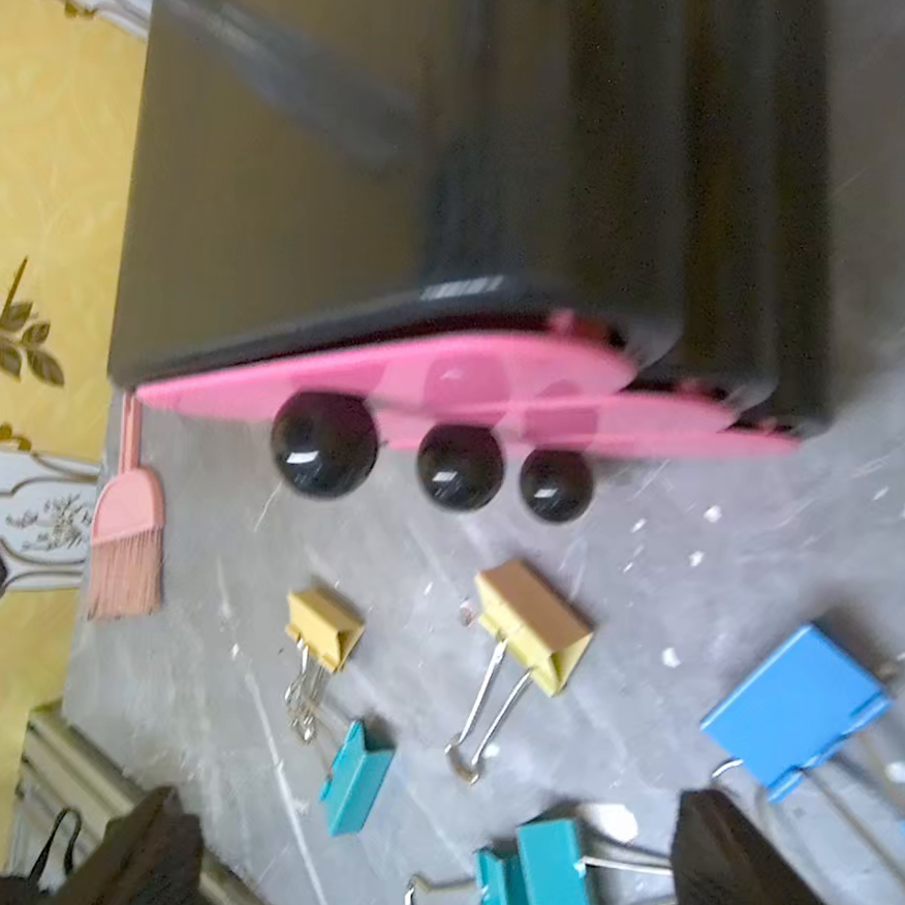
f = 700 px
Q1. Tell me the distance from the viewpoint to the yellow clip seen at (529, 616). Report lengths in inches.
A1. 11.7 inches

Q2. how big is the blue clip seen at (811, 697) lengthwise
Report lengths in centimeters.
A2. 4.8 centimeters

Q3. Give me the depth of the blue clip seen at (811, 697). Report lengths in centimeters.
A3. 22.6 centimeters

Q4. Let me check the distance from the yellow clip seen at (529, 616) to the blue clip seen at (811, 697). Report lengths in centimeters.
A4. 10.8 centimeters

